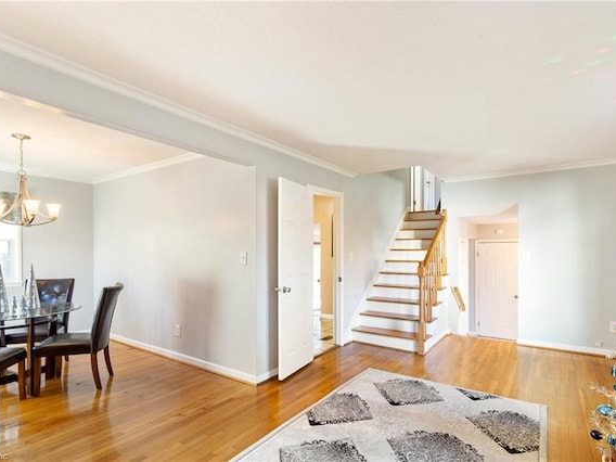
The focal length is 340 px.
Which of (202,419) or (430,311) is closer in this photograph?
(202,419)

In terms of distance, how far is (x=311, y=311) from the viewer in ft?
12.7

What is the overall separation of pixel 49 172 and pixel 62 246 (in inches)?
42.5

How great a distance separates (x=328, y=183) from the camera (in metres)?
4.35

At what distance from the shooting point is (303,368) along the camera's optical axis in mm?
3728

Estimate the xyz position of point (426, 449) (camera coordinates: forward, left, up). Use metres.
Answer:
(2.20, -0.79, -1.44)

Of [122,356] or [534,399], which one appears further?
[122,356]

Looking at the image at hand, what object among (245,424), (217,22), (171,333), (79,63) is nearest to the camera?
(217,22)

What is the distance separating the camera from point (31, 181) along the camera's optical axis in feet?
16.0

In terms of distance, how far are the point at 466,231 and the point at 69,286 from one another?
6.24 m

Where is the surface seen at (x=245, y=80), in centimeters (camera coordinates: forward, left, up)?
(213, 39, 94)

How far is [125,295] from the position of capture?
483 centimetres

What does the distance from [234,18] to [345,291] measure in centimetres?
375

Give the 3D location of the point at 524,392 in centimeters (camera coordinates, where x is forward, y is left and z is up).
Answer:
(304, -200, -148)

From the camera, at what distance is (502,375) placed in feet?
11.3

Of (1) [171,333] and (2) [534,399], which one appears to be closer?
(2) [534,399]

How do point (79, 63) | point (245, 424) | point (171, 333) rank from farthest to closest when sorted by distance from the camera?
1. point (171, 333)
2. point (245, 424)
3. point (79, 63)

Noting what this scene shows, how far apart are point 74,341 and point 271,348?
6.14 ft

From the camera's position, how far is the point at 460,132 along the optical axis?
3.06 meters

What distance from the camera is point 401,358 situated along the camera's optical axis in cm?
406

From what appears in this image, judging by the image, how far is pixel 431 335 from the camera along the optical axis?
4413 millimetres

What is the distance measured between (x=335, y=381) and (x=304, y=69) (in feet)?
9.32

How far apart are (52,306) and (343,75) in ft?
12.5
